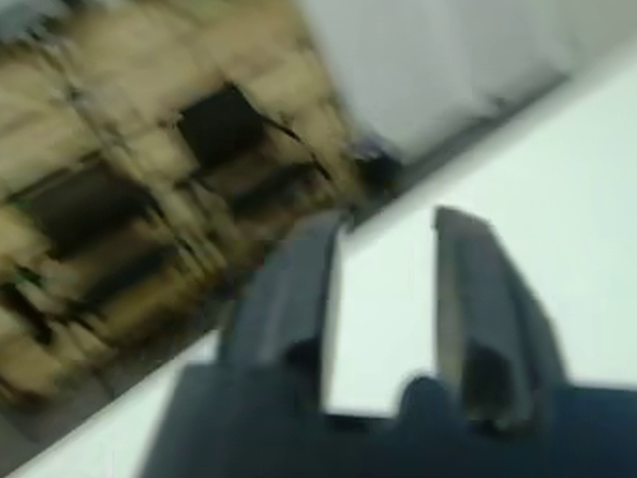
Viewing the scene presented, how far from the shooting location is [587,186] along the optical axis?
0.56 metres

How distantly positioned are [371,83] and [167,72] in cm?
105.5

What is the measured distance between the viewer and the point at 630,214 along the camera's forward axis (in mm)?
473

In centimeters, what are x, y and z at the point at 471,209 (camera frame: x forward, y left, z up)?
(64.4, -18.1, 3.6)

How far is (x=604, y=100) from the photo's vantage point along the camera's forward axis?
73.5 cm

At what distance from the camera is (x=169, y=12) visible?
2.91 meters

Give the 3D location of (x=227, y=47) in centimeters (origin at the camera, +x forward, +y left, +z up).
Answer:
(300.4, 46.1, 98.6)

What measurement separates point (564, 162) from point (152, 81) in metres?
2.67

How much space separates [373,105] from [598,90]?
241.2 centimetres

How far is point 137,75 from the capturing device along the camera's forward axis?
292.7 cm

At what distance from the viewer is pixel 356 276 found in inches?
25.33

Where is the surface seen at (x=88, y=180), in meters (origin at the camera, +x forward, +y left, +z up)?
(2.660, 1.026, 0.257)

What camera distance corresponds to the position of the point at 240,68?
3.04 metres

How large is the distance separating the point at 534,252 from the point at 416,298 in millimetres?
122

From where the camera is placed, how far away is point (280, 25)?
3.03 meters

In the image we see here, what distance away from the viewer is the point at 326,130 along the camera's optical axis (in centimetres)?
319.7
